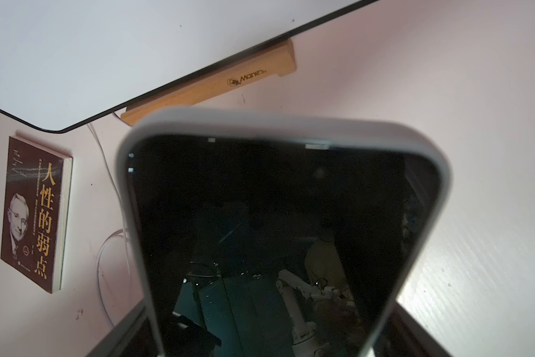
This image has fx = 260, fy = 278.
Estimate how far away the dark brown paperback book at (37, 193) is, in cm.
41.5
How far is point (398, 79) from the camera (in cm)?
23.4
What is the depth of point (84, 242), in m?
0.40
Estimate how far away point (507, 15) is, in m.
0.20
